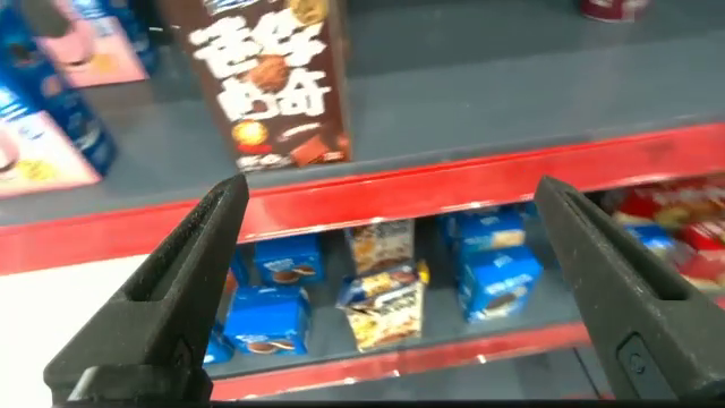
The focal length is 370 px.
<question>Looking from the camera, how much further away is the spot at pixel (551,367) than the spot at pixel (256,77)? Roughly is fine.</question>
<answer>686 millimeters</answer>
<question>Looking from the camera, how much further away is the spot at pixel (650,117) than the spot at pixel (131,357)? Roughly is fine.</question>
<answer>232 millimeters</answer>
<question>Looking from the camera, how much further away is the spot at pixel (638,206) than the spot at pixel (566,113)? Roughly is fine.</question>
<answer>334 millimeters</answer>
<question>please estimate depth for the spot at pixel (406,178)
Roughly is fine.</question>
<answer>280 millimeters</answer>
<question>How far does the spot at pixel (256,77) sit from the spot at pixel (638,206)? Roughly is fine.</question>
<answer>691 millimeters</answer>
